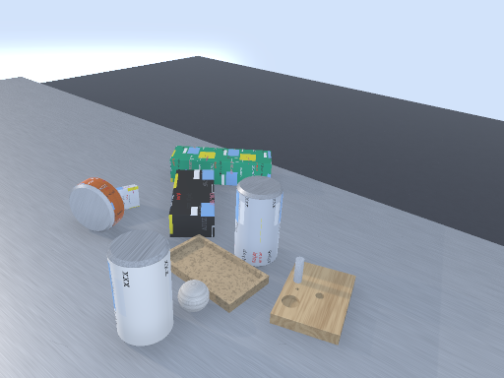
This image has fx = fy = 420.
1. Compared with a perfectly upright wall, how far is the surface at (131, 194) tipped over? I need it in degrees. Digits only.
0
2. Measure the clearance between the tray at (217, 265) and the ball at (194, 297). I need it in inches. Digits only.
0.2
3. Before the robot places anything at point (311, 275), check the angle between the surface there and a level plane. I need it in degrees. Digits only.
0
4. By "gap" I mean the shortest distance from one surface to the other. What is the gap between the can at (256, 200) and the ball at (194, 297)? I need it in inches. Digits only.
3.5
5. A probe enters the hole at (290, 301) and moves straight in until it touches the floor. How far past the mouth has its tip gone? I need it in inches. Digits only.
0.2
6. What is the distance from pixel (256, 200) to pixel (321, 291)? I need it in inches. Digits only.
5.9
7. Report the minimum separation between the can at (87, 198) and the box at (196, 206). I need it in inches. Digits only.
2.8
